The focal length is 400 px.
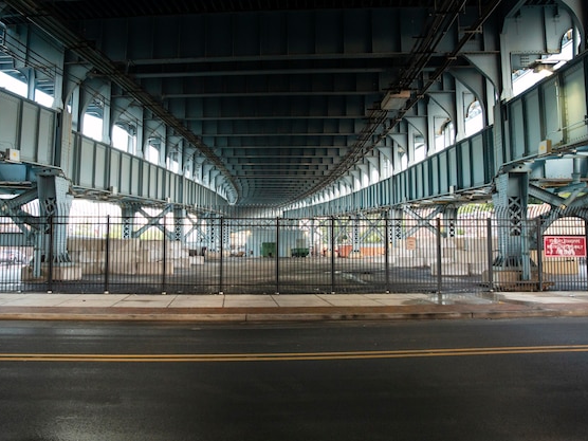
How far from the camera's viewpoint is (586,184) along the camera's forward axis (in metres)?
17.7

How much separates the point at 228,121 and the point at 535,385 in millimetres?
26404

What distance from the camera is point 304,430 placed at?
4.11 metres

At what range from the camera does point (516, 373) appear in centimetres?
613

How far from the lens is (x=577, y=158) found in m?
15.8

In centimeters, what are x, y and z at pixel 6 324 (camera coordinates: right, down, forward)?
(-696, 251, 957)

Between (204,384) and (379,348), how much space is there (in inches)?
139

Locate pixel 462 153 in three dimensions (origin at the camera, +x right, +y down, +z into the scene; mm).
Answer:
(8506, -3369, 20689)

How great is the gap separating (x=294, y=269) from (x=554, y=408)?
22.9m

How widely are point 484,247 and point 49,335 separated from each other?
22.2 m

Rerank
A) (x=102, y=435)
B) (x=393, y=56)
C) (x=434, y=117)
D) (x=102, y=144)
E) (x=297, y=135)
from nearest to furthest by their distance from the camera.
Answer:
(x=102, y=435) → (x=393, y=56) → (x=102, y=144) → (x=434, y=117) → (x=297, y=135)

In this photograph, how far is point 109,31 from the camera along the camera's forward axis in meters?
16.5

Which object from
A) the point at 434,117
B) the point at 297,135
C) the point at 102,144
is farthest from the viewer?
the point at 297,135

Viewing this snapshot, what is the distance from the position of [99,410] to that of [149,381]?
1067 millimetres

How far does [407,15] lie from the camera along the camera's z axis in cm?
1598

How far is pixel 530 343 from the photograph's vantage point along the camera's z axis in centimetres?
812

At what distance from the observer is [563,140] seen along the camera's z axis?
1337cm

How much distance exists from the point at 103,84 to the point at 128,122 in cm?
550

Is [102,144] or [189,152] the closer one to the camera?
[102,144]

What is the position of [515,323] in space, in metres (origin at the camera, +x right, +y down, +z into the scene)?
(5.58, 2.59, 10.37)

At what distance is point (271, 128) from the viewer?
1157 inches

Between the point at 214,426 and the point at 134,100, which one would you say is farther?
the point at 134,100
